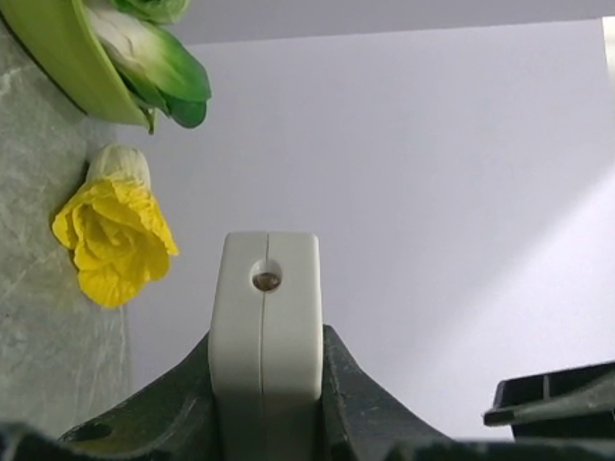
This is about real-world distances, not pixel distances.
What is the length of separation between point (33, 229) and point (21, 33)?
0.583 feet

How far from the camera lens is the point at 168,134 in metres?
0.911

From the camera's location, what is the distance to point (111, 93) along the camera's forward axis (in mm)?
594

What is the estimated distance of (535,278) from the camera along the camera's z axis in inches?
36.34

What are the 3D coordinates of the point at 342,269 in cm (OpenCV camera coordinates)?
(5.8, 6.4, 88.6)

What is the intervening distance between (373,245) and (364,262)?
0.032m

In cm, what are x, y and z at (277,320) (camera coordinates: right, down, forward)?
(-0.5, 1.6, 9.3)

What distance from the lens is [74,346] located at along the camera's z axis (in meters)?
0.561

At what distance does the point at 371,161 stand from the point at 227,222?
10.41 inches

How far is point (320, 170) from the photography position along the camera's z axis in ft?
3.017

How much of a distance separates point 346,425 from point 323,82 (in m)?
0.924

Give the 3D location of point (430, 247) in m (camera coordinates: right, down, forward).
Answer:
(0.205, 0.029, 0.911)

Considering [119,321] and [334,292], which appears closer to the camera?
[119,321]

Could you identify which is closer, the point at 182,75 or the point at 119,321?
the point at 182,75

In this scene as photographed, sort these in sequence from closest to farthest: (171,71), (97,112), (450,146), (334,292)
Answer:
1. (171,71)
2. (97,112)
3. (334,292)
4. (450,146)

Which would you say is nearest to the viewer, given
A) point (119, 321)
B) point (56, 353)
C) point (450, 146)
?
point (56, 353)

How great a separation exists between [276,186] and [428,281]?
0.298m

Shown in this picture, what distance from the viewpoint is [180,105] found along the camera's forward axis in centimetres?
64.0

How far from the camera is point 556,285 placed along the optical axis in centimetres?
92.5

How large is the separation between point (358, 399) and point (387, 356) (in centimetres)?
80.2

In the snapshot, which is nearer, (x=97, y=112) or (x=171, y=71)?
(x=171, y=71)

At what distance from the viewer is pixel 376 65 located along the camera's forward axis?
0.972m

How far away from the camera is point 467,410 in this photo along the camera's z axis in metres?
0.862
